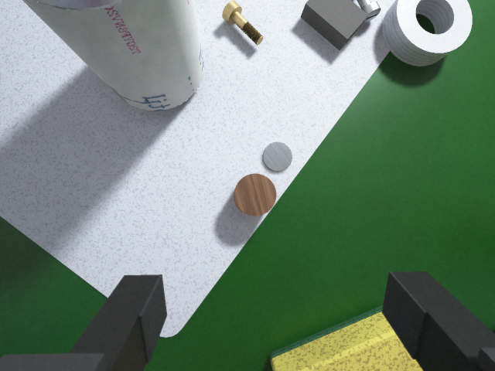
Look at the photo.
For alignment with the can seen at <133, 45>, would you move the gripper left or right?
Left
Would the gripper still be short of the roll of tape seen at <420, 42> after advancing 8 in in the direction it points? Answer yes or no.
No
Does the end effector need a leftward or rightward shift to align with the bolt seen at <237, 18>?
Left
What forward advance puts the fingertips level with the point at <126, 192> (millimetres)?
About 105 mm
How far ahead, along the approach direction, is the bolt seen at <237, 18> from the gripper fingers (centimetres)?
About 14.9 cm
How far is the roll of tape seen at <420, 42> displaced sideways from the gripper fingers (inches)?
4.9 in right
